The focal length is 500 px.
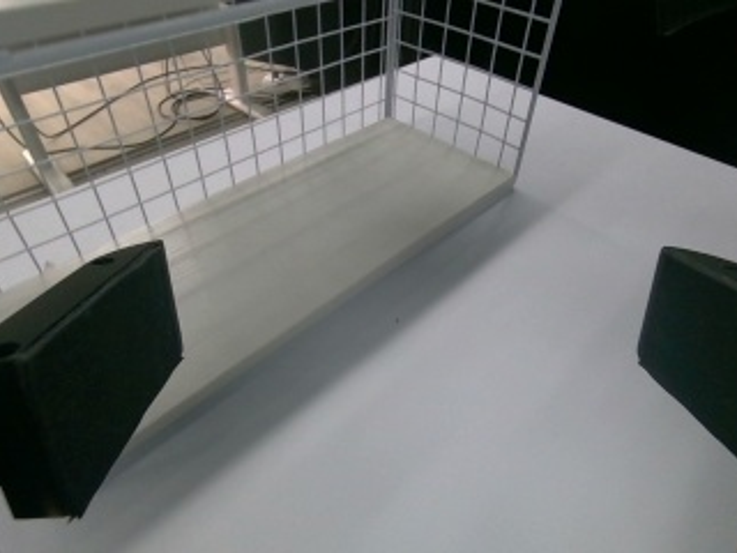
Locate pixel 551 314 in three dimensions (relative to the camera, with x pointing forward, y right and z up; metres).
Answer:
(0.335, 0.124, -0.026)

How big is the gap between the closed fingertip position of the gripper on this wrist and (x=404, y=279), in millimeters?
249

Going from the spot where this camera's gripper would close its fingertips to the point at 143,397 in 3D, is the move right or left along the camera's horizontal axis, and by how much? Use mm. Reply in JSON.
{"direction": "left", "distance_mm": 43}

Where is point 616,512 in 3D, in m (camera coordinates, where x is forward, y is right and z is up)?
(0.240, 0.121, -0.115)

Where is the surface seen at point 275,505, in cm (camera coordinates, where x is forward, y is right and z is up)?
(23.9, -4.5, -11.0)

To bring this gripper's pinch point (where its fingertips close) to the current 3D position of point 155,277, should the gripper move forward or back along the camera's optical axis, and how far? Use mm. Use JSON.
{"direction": "back", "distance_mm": 24}

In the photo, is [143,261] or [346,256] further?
[346,256]

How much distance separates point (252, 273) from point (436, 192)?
16.7cm

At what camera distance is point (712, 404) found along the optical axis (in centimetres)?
7.9

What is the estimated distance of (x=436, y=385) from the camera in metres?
0.291

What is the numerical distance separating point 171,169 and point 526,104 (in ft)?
1.316

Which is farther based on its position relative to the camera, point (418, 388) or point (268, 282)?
point (268, 282)

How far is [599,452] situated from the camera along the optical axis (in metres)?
0.263

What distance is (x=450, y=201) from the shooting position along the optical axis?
40.0cm

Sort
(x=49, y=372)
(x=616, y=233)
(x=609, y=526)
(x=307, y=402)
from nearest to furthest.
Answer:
(x=49, y=372), (x=609, y=526), (x=307, y=402), (x=616, y=233)

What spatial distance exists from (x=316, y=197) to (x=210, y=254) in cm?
9.9

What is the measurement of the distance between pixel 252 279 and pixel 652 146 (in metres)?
0.434

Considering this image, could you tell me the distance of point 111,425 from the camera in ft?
0.240

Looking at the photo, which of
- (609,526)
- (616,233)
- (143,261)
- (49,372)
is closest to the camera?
(49,372)

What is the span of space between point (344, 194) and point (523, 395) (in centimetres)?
20.8

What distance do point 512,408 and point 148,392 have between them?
238mm

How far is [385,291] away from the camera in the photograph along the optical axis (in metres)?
0.347

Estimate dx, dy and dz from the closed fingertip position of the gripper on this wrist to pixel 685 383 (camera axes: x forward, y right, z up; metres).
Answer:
(-0.023, 0.048, -0.023)

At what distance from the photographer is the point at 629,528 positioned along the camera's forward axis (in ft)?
0.770

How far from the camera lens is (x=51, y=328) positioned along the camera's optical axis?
6.3 centimetres

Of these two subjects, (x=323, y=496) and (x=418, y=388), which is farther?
(x=418, y=388)

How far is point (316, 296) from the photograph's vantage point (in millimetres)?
321
